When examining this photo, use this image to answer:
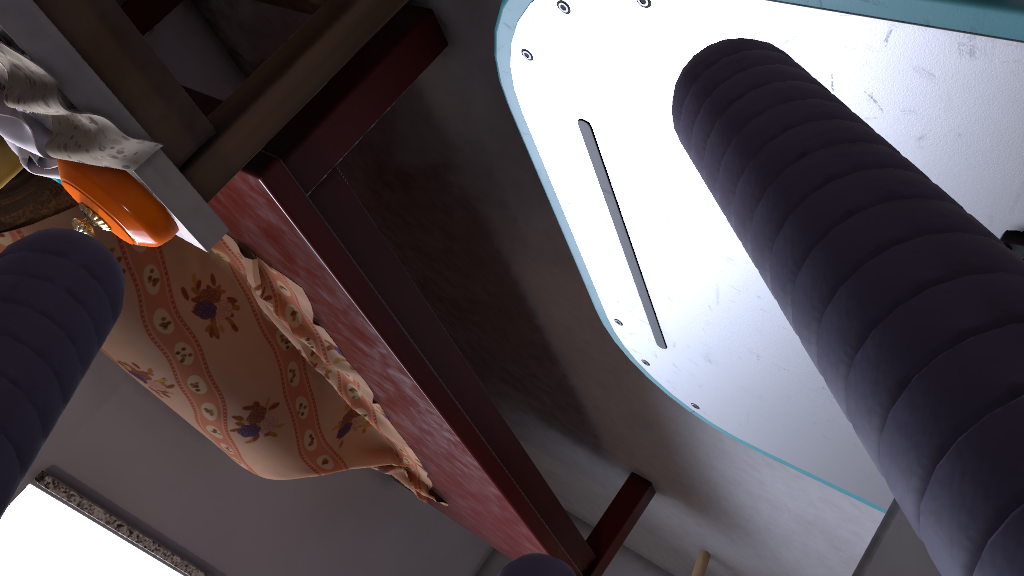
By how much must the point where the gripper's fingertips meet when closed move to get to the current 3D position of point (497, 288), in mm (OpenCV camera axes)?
(-16, -6, 1508)

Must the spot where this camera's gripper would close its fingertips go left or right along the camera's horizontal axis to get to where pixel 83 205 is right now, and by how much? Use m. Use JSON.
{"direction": "left", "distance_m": 0.372}

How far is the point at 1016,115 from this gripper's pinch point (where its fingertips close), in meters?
0.297

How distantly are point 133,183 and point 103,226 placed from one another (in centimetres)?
6.6

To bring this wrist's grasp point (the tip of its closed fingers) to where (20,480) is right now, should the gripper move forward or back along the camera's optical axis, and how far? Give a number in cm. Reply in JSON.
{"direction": "back", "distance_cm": 4.3}

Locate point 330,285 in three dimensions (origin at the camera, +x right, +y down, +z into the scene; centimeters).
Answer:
(-21.6, -0.3, 107.7)

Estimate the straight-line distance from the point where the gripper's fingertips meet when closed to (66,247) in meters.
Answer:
0.054

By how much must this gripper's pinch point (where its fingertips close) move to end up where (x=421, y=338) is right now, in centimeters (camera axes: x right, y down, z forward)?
(-11.5, 6.3, 111.0)

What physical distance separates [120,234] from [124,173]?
0.073 metres

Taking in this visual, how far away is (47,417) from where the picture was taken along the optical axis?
10.1 centimetres

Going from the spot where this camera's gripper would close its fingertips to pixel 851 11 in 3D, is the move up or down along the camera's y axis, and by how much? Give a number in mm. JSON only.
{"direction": "up", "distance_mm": 115}

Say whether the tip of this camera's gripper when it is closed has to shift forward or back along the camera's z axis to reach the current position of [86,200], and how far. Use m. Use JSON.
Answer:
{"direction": "forward", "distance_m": 0.654}

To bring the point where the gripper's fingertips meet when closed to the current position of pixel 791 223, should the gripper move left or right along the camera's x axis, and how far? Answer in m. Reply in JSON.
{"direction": "right", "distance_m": 0.034}

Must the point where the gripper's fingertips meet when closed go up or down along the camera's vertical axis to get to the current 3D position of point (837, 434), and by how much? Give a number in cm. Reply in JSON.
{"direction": "down", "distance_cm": 9.9}

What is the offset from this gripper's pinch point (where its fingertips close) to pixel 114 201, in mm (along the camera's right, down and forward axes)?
(-332, -81, 639)

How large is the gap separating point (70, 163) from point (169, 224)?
9.5 cm

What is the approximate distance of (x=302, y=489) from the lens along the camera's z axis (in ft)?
6.824

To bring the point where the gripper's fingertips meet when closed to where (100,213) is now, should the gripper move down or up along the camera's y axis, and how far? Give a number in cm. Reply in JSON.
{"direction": "up", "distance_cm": 7.2}

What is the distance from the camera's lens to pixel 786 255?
0.077m

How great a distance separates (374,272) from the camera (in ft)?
3.729
